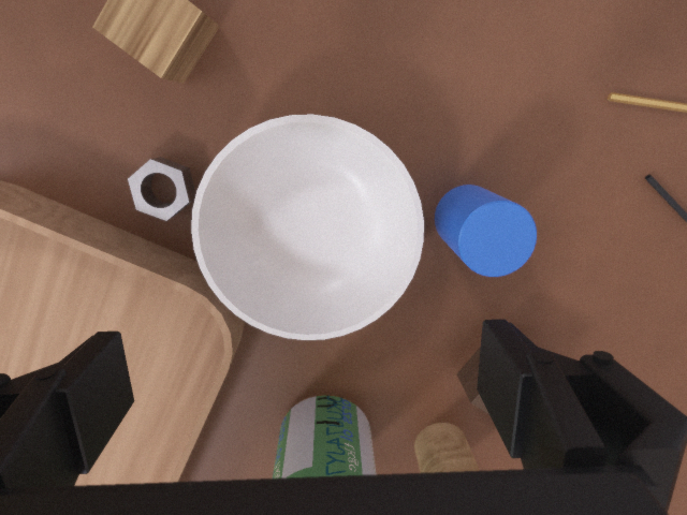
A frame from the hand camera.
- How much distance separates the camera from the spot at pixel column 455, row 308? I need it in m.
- 0.255 m
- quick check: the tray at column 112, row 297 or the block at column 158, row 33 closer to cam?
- The block
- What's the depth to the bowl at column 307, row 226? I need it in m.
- 0.235 m
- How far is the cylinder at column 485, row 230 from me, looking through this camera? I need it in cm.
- 19.3 cm
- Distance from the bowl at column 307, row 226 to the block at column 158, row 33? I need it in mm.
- 105 mm
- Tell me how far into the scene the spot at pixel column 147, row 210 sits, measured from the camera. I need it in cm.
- 22.1 cm
